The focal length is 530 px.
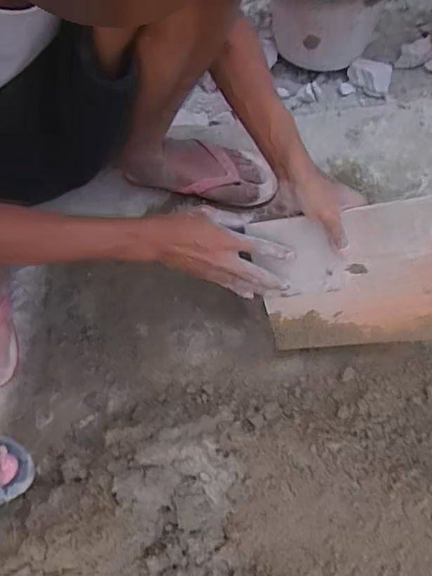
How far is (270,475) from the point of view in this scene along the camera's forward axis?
69.5cm

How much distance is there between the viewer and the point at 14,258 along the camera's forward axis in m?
0.549

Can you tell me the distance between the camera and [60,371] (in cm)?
82.0

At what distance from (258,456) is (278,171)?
0.371 metres

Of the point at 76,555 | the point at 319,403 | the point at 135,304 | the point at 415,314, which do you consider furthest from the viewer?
the point at 135,304

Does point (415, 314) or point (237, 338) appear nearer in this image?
point (415, 314)

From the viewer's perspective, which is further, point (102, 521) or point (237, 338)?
point (237, 338)

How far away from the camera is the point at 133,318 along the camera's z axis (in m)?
0.846

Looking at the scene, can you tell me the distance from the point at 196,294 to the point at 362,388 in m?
0.292

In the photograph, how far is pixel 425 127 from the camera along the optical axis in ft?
2.700

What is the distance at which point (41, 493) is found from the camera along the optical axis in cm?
67.5

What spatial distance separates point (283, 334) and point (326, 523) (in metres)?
0.244

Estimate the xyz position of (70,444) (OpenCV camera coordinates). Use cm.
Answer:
(-20.2, 21.8, 74.5)

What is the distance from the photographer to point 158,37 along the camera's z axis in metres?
0.493

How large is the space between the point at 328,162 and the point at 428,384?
1.187 ft

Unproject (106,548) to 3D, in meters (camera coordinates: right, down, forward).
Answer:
(-0.121, 0.288, 0.595)

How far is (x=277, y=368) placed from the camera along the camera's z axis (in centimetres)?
77.8

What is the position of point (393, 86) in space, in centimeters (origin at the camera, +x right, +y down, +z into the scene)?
(32.4, -36.8, 94.9)

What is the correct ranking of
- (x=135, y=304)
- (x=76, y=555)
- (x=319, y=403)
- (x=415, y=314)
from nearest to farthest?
1. (x=76, y=555)
2. (x=415, y=314)
3. (x=319, y=403)
4. (x=135, y=304)

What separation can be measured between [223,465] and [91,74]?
0.488 metres

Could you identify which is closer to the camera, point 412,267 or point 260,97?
point 412,267

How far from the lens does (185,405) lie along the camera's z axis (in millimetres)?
750

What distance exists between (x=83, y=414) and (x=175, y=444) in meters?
0.178
